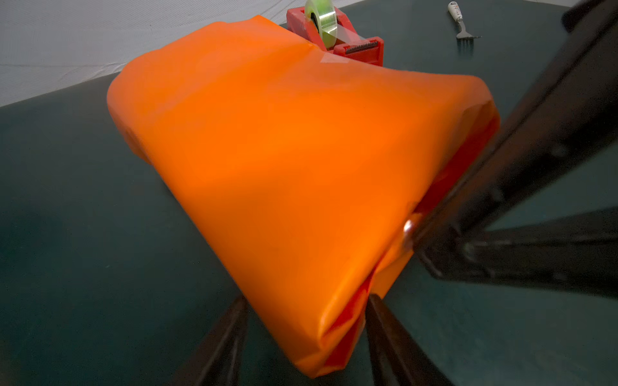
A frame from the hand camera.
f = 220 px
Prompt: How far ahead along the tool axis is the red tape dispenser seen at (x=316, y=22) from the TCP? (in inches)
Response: 8.7in.

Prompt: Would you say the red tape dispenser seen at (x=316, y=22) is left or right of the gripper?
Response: Right.

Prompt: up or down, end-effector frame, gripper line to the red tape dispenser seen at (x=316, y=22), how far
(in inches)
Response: 5.2in up.

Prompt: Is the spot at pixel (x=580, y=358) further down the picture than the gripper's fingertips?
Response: Yes.

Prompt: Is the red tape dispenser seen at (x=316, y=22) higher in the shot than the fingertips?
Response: Yes.

